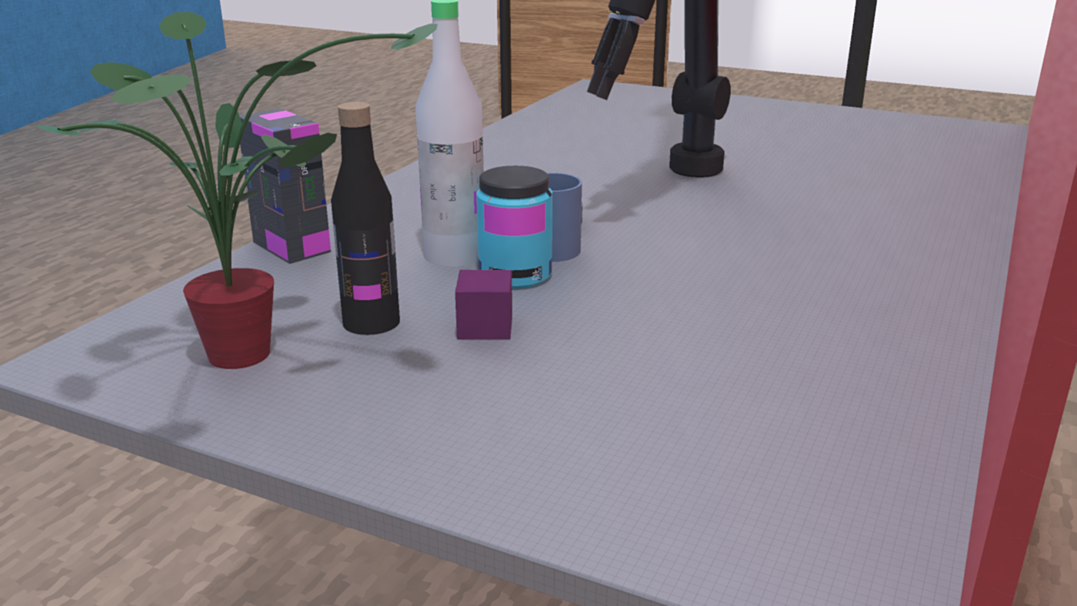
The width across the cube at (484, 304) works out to 0.056 m.
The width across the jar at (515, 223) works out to 0.082 m.
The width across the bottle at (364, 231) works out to 0.058 m.
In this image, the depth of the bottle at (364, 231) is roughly 0.959 m.
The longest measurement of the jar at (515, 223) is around 0.138 m.
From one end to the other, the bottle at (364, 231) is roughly 0.236 m.
